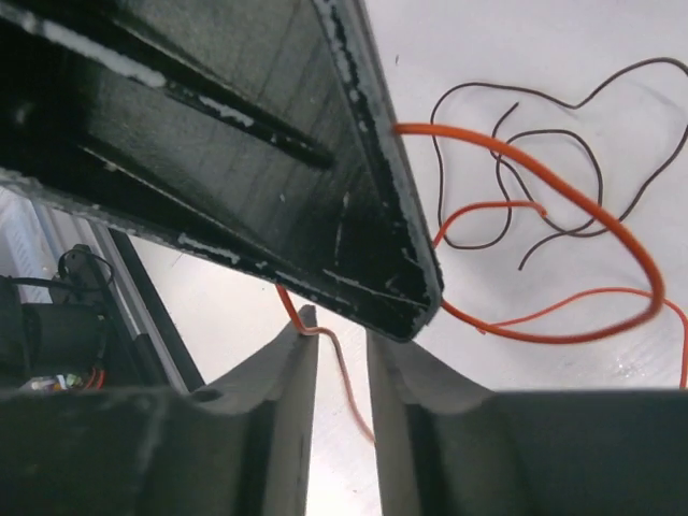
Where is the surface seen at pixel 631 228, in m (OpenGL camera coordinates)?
(0.141, 0.017, -0.204)

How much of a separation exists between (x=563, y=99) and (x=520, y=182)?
5.0 cm

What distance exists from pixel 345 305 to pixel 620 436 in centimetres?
5.0

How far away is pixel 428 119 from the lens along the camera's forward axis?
10.37 inches

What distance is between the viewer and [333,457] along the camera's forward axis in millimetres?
265

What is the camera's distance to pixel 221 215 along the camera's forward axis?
0.074m

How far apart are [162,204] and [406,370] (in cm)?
5.7

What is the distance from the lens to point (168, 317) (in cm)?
35.6

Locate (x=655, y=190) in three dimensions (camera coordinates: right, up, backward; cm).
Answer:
(15.0, 3.5, -20.2)

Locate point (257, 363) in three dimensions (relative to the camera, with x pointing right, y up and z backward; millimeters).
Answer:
(-19, -22, -93)

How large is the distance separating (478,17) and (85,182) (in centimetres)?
26.5

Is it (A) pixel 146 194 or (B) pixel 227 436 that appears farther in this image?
(A) pixel 146 194

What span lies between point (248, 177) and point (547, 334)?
19.6 cm

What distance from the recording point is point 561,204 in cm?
22.1

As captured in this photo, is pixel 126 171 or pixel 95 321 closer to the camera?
pixel 126 171

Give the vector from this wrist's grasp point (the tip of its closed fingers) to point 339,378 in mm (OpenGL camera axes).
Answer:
(-3, -57, -121)

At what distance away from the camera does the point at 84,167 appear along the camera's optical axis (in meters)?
0.068

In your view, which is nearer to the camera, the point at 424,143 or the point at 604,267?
the point at 604,267

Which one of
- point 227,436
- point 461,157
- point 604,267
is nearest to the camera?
point 227,436

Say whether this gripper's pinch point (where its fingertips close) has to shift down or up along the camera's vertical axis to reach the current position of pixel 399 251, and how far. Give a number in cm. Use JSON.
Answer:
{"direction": "up", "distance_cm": 2.0}

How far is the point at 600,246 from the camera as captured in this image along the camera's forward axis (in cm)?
21.0

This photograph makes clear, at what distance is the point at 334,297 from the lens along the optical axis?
0.076 metres

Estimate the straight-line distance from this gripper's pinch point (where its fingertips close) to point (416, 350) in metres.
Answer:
0.054

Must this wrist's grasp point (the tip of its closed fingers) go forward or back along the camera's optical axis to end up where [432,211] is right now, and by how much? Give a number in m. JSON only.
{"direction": "forward", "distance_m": 0.105}

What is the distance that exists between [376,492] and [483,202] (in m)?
0.182

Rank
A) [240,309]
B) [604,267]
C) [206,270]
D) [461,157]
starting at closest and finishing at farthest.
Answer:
[604,267]
[461,157]
[240,309]
[206,270]

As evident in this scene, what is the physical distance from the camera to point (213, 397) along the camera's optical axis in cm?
7.1
